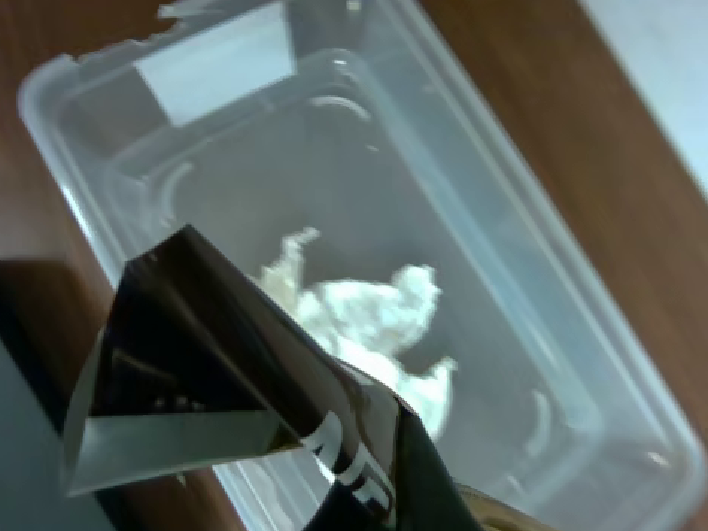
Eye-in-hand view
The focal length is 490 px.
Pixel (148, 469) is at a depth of 7 cm.
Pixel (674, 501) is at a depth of 21 cm.
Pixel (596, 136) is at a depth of 35 cm.
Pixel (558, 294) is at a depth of 26 cm.
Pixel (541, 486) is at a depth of 30 cm.
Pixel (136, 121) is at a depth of 28 cm.
